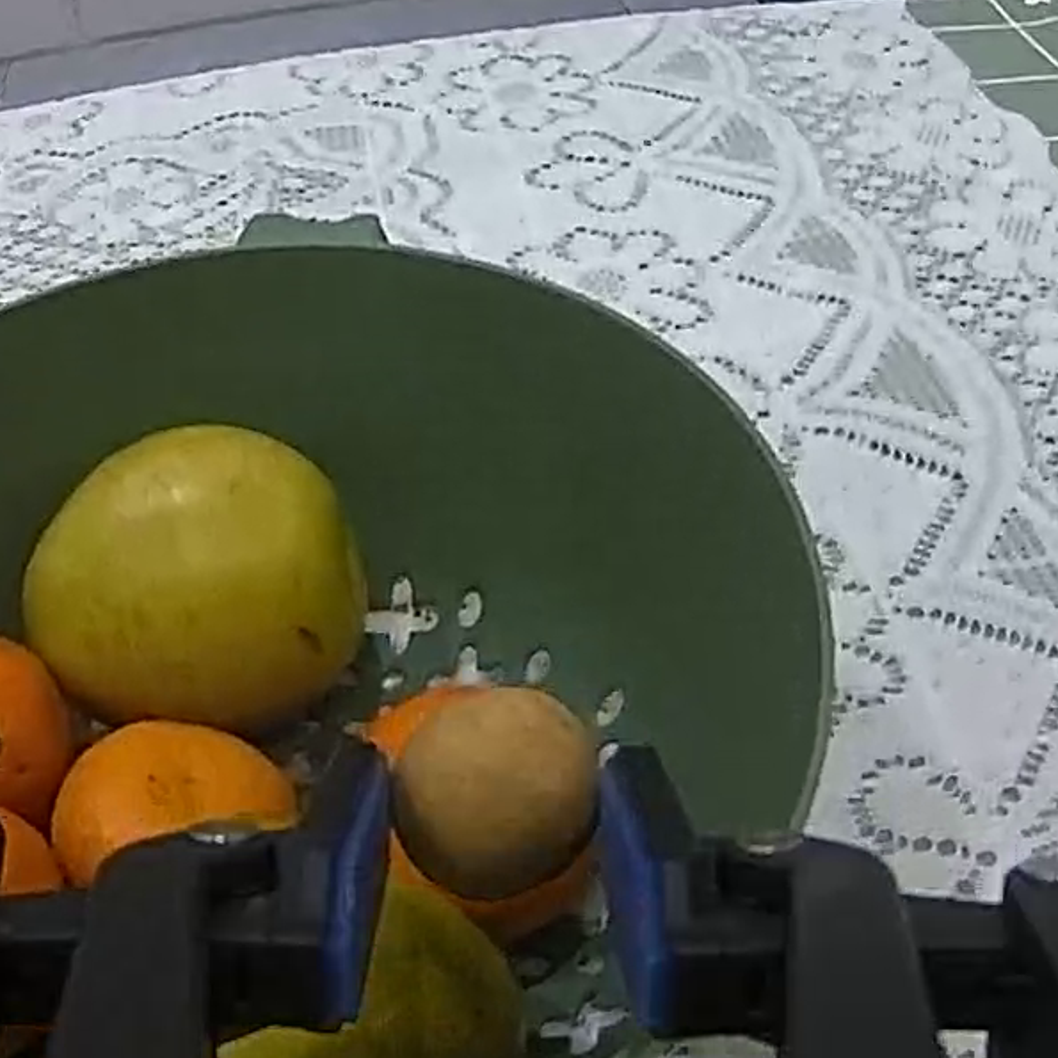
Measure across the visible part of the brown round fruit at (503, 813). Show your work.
Real size ~ 2.3 cm
Edges: (476, 684), (520, 892)
Size in pixels = sqrt((520 - 476)**2 + (892 - 684)**2) = 213 px
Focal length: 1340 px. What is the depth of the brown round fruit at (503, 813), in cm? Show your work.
Distance from the camera = focal length * real size / size in pixels = 1340 * 2.3 / 213 = 14.5 cm
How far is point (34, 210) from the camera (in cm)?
46.1
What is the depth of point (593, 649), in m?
0.266
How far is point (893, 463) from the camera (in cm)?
32.7
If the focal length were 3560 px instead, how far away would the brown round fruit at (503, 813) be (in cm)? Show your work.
Distance from the camera = focal length * real size / size in pixels = 3560 * 2.3 / 213 = 38.4 cm
